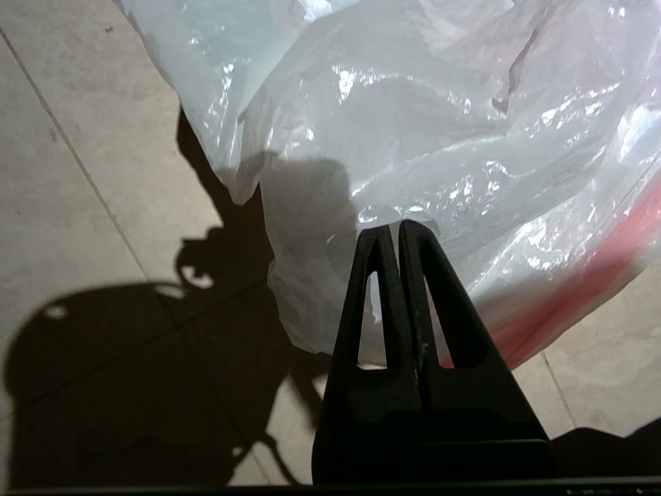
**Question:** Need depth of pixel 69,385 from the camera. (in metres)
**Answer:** About 0.41 metres from the camera.

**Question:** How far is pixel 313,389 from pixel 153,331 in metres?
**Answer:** 0.16 metres or so.

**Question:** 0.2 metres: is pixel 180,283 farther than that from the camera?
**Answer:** Yes.

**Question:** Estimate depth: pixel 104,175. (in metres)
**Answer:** Depth: 0.40 metres.

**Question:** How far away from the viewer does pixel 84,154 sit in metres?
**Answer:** Pixel 84,154 sits about 0.40 metres away.

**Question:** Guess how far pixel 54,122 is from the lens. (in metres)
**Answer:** 0.39 metres or so.

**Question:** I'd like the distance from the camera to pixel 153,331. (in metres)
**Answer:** I'd estimate 0.41 metres.

